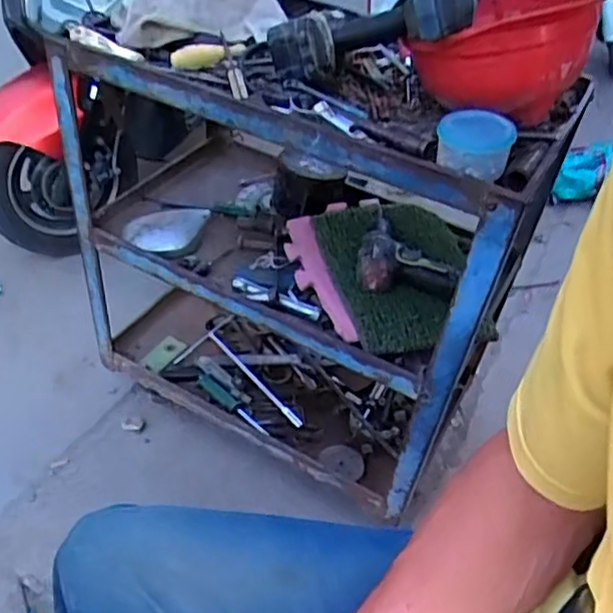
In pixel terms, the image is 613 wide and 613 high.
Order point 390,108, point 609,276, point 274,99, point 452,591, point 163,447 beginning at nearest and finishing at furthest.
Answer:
point 609,276 < point 452,591 < point 274,99 < point 390,108 < point 163,447

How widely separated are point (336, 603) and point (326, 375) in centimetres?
75.8

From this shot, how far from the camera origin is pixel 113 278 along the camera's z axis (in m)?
1.222

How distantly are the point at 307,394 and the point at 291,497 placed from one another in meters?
0.219

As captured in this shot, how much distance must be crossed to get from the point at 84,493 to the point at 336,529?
732mm

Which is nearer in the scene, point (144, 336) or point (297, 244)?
point (297, 244)

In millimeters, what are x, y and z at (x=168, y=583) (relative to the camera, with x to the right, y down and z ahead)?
(-109, 219, 505)

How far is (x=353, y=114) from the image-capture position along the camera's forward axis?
2.627ft

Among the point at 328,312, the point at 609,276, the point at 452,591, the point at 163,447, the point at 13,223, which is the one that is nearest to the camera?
the point at 609,276

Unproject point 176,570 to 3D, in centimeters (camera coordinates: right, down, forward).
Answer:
(-10.4, 21.1, 51.1)

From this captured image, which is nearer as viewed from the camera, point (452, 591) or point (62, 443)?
point (452, 591)

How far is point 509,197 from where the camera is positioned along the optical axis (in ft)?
2.152

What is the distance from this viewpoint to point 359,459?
1.117 meters

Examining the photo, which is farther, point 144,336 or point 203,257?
point 144,336

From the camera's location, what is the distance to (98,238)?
989 mm

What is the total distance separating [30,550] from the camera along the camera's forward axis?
1017mm

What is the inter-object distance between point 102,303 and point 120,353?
0.145 meters

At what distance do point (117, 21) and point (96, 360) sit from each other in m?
0.698

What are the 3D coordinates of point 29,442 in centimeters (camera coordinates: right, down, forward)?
(-54.7, 26.8, 125.8)

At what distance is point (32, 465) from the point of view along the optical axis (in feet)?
4.124

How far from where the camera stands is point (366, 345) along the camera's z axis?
89.6cm

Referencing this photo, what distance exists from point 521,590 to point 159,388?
865mm

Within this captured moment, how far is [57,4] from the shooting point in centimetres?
108.0
